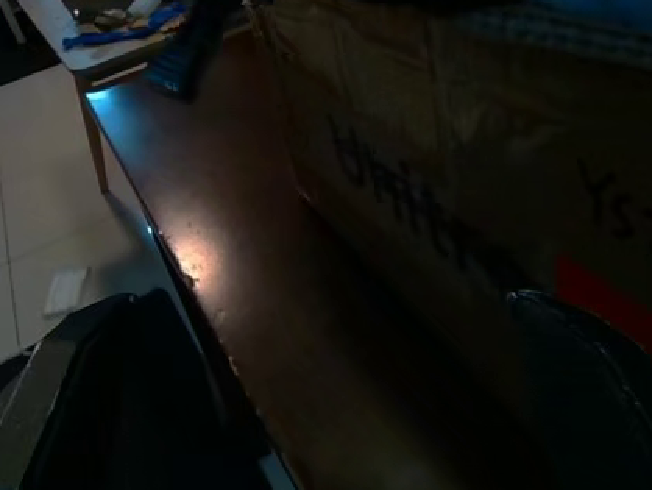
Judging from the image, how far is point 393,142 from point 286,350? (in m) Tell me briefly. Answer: About 0.134 metres apart.
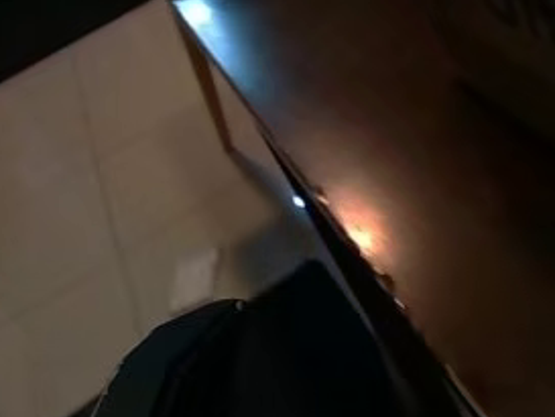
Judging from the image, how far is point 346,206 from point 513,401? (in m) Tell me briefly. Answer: About 0.156 metres apart.
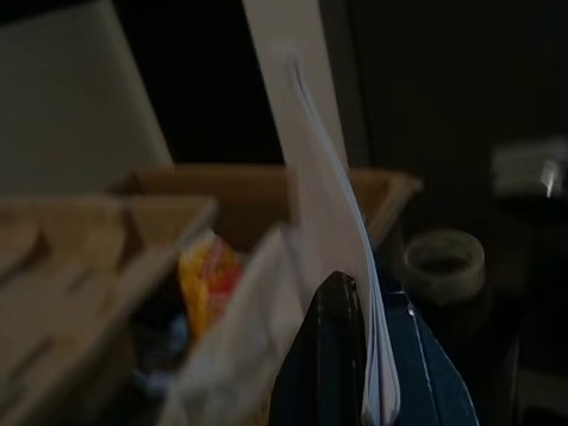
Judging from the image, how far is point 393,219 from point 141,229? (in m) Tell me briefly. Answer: About 0.171 metres apart.
